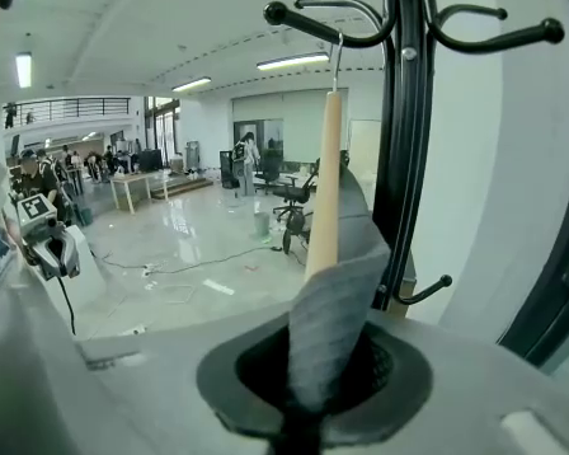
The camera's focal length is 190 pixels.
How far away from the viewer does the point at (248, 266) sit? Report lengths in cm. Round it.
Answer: Approx. 212 cm
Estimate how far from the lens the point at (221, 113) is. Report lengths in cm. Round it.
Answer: Approx. 490 cm
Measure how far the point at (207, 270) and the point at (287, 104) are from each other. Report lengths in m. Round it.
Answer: Approx. 4.07 m
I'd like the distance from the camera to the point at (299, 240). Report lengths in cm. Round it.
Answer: Approx. 247 cm
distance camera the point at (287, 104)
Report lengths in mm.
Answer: Approx. 4121 mm
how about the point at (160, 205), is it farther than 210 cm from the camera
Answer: Yes
